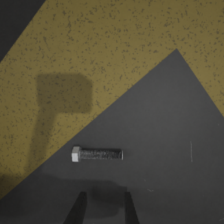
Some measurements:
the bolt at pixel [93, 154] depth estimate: 0.11 metres
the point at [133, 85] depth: 0.11 metres
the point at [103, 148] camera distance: 0.12 metres
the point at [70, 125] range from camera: 0.12 metres
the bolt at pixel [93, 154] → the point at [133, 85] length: 0.07 metres
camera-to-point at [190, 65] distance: 0.11 metres
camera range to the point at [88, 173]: 0.12 metres
